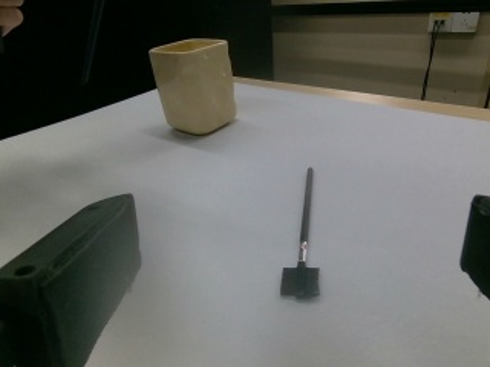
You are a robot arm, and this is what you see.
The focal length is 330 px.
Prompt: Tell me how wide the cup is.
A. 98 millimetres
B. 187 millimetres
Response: A.

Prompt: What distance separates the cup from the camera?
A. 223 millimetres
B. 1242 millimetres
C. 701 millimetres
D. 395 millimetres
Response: D.

